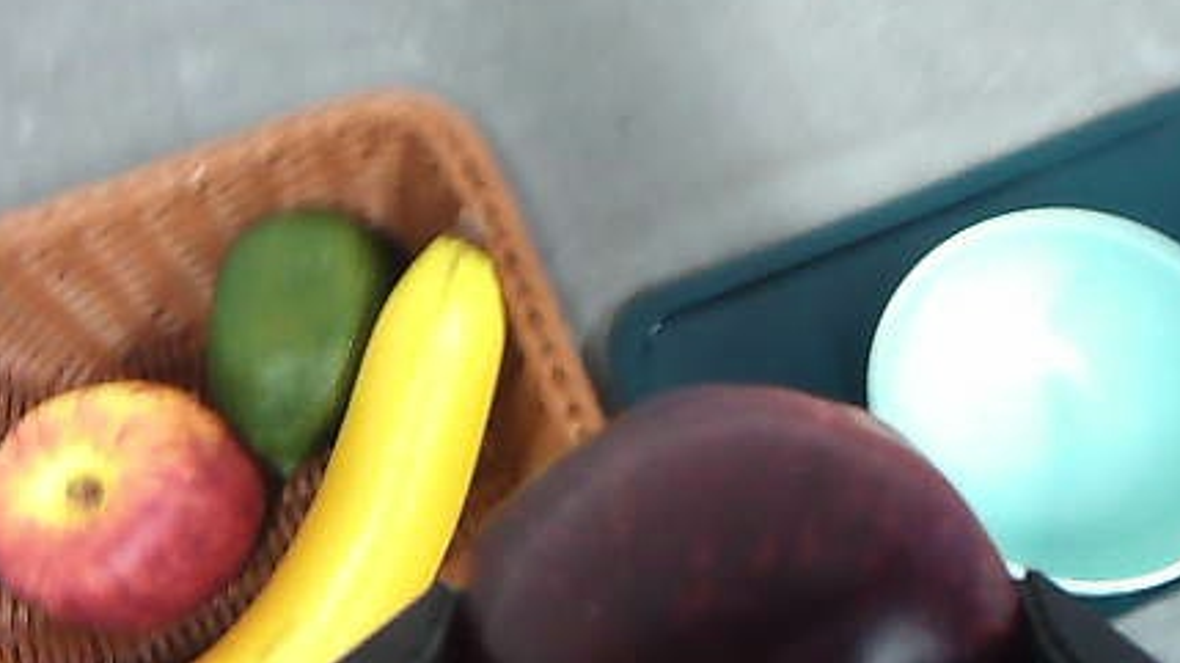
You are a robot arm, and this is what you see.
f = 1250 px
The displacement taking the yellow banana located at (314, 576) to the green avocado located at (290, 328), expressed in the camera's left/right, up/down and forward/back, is 1 centimetre to the left, 7 centimetres up and 1 centimetre forward.
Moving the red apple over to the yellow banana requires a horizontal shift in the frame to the right.
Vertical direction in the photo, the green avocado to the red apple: down.
